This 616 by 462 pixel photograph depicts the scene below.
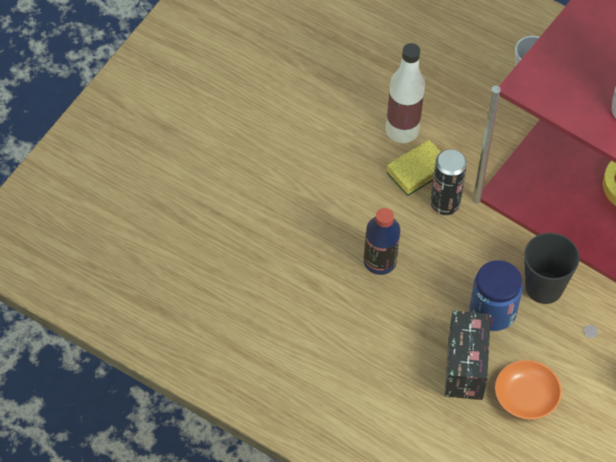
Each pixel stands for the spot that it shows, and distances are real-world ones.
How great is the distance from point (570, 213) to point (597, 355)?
274 millimetres

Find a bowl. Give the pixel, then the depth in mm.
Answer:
(528,390), 3389 mm

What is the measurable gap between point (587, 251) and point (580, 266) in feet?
0.090

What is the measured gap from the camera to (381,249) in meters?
3.434

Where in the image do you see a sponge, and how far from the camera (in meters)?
[414, 168], 3.591 meters

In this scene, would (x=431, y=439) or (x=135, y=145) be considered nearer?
(x=431, y=439)

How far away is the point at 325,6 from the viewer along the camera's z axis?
3.811 m

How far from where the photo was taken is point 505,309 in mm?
3388

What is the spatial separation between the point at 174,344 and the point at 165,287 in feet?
0.366

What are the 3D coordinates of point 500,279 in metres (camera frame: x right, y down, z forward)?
(0.316, 0.079, 3.380)

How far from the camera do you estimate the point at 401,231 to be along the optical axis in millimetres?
3552

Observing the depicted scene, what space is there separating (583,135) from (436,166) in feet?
0.993

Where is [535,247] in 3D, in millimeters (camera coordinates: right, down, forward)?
(381, 28, 3451)

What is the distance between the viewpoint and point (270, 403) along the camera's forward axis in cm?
336.7

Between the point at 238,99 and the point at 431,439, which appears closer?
the point at 431,439

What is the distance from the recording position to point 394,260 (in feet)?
11.435

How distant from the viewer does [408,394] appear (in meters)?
3.383

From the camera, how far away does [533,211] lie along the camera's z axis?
3.567 meters

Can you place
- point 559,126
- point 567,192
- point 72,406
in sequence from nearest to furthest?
point 559,126, point 567,192, point 72,406
